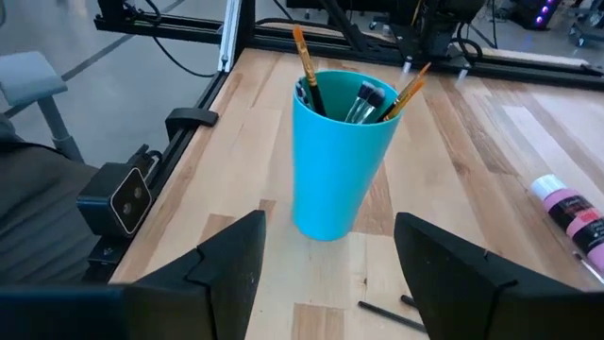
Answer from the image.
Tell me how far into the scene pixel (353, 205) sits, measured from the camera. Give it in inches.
9.9 in
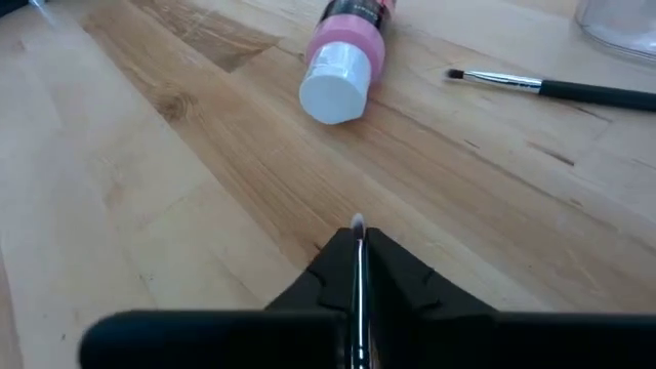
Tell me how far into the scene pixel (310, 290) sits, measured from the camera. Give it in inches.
2.6 in
